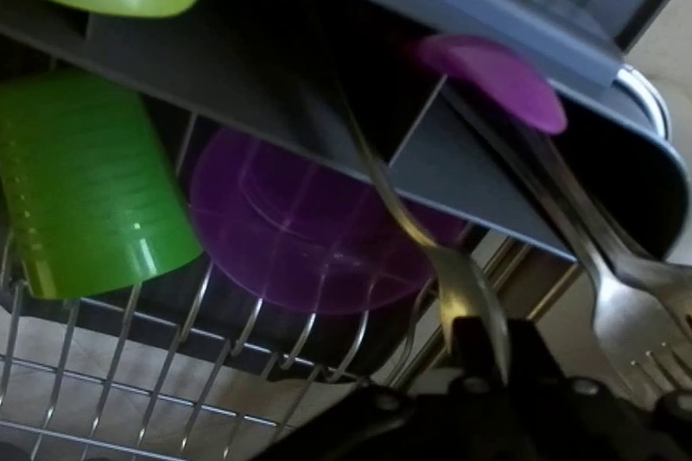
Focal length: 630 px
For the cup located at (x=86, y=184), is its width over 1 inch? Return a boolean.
True
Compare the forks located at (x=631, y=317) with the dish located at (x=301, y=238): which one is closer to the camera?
The forks
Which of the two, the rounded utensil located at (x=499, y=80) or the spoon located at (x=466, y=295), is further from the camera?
The spoon
